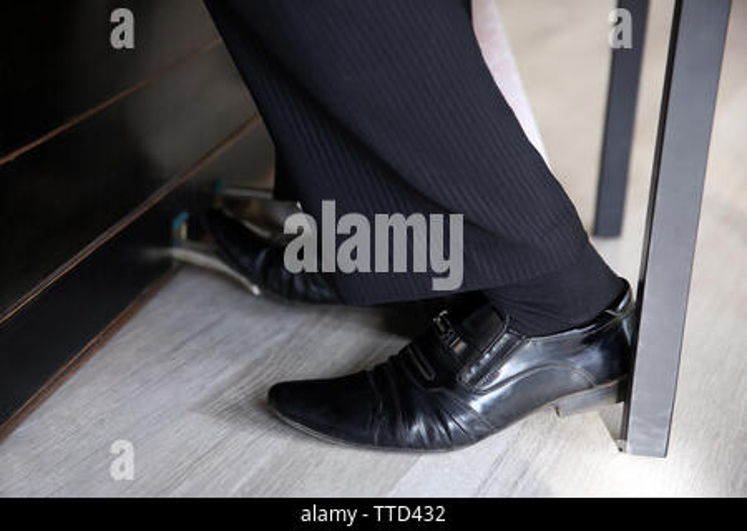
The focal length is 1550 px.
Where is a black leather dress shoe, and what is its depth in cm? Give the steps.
Location: (465, 384)
Opposite edges: (283, 417), (628, 347)
Span in the image = √((628 − 283)² + (417 − 347)²) = 352 px
True span ≈ 29.0 cm
Depth = focal length × true span / span in the image = 1550 × 29.0 / 352 = 127.7 cm
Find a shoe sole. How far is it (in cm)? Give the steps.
Location: (558, 405)
Opposite edges: (279, 418), (624, 399)
Span in the image = √((624 − 279)² + (418 − 399)²) = 346 px
True span ≈ 29.0 cm
Depth = focal length × true span / span in the image = 1550 × 29.0 / 346 = 129.9 cm
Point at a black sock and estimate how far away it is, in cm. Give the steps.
Location: (560, 296)
Opposite edges: (498, 309), (621, 279)
Span in the image = √((621 − 498)² + (309 − 279)²) = 127 px
True span ≈ 10.2 cm
Depth = focal length × true span / span in the image = 1550 × 10.2 / 127 = 124.5 cm
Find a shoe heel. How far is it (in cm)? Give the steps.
Location: (591, 399)
Opposite edges: (555, 410), (626, 387)
Span in the image = √((626 − 555)² + (410 − 387)²) = 75 px
True span ≈ 6.3 cm
Depth = focal length × true span / span in the image = 1550 × 6.3 / 75 = 130.2 cm
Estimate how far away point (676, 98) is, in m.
1.164
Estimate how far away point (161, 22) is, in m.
1.477
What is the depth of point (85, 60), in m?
1.342
